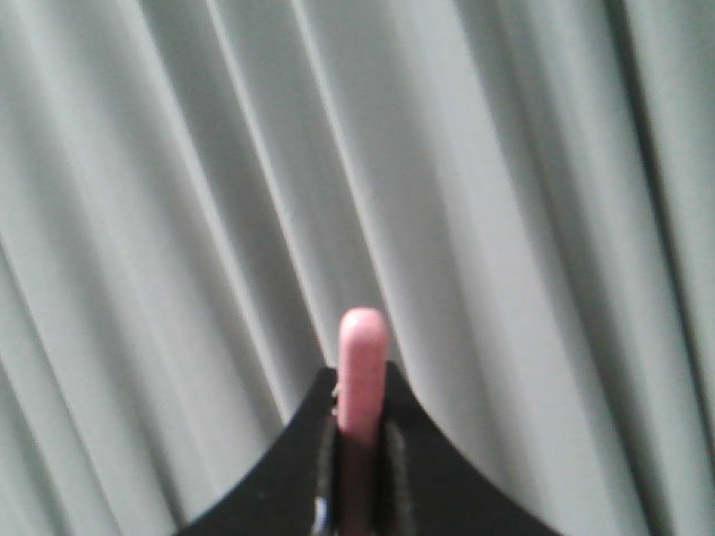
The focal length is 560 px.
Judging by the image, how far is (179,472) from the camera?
2.398 feet

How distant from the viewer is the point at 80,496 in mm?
779

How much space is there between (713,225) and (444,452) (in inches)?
17.14

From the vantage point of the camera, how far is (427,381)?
0.560 m

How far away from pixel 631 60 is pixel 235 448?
1.845 feet

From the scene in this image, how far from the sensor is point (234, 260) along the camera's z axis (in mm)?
593

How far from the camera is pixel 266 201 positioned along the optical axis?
60.6 centimetres

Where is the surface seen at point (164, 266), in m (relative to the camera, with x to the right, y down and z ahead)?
(-0.220, -0.002, 0.637)

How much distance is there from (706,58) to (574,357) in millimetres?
257

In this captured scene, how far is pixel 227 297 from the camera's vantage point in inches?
25.55

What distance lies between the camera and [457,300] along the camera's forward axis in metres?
0.566

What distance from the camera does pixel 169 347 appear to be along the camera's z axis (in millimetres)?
648

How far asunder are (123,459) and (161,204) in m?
0.343

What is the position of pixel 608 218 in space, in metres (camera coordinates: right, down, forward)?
(0.204, -0.040, 0.458)

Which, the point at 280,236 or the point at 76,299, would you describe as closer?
the point at 280,236

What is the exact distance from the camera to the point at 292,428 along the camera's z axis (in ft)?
0.288

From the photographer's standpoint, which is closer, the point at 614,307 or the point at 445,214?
the point at 614,307

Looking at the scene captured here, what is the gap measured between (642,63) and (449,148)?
165mm

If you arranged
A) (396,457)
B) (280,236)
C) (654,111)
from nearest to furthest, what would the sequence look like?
(396,457), (654,111), (280,236)

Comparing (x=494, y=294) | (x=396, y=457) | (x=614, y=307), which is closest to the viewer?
(x=396, y=457)

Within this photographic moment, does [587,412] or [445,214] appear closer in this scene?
[587,412]

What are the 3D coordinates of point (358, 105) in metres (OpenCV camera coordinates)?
(0.001, -0.154, 0.526)

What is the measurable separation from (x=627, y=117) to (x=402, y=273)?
23.5 cm
